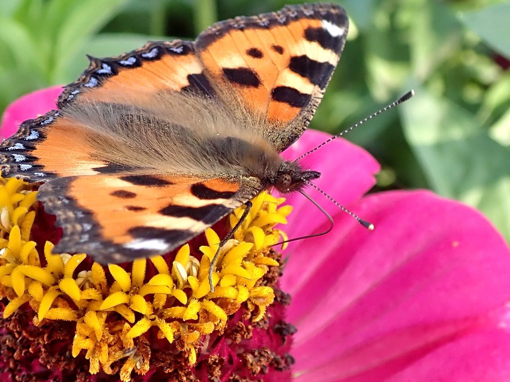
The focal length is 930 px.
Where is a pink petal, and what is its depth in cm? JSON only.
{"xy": [398, 276], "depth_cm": 8.7}
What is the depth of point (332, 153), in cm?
9.5
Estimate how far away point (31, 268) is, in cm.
7.3
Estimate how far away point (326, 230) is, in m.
0.091
